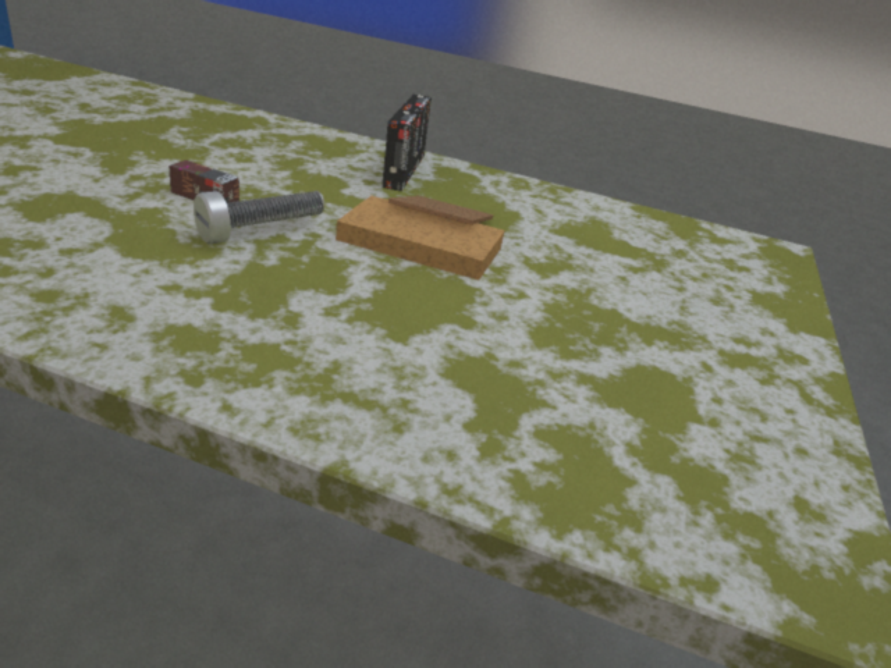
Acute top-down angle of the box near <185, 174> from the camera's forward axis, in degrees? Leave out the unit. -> 70
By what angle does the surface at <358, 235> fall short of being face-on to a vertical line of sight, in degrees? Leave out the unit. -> 89
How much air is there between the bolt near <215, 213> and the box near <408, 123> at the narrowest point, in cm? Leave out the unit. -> 11
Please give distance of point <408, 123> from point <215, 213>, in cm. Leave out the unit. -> 22
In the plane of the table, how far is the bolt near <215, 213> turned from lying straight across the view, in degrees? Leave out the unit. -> 38
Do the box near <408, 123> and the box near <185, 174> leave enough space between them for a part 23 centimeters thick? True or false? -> false
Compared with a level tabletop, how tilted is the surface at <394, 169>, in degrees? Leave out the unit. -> 90
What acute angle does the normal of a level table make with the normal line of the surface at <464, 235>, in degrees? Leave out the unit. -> 0
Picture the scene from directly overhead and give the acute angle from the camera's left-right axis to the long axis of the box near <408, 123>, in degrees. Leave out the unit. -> 81
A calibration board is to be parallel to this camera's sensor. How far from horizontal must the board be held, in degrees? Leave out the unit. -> 58
